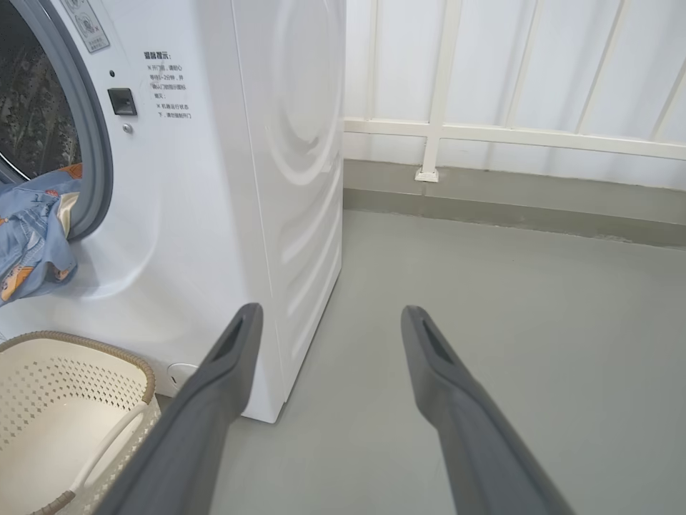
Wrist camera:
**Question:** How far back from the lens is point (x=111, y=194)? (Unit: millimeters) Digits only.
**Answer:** 343

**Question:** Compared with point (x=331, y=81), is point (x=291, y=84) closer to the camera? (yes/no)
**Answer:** Yes.

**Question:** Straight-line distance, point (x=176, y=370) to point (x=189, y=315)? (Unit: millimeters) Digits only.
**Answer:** 125

